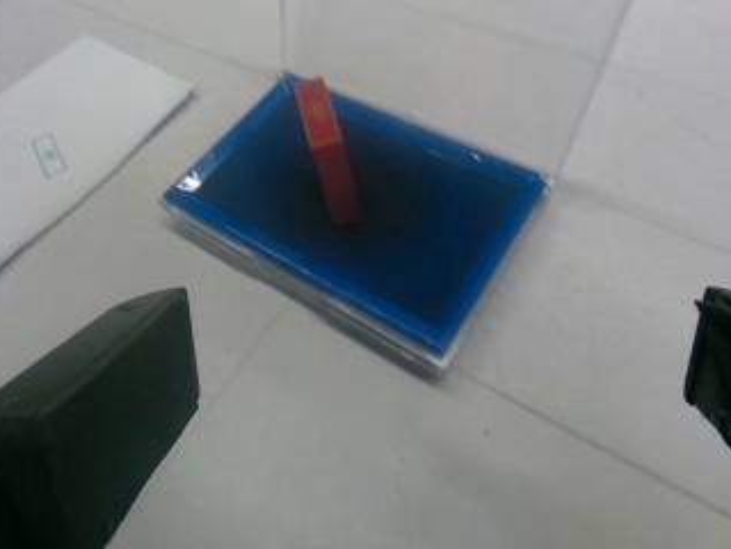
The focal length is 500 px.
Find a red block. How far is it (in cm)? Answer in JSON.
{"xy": [325, 142], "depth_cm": 15.2}
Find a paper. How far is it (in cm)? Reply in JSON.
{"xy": [19, 163], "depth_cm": 24.2}
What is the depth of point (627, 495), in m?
0.15
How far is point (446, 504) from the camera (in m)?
0.15
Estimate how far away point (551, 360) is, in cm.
17.3
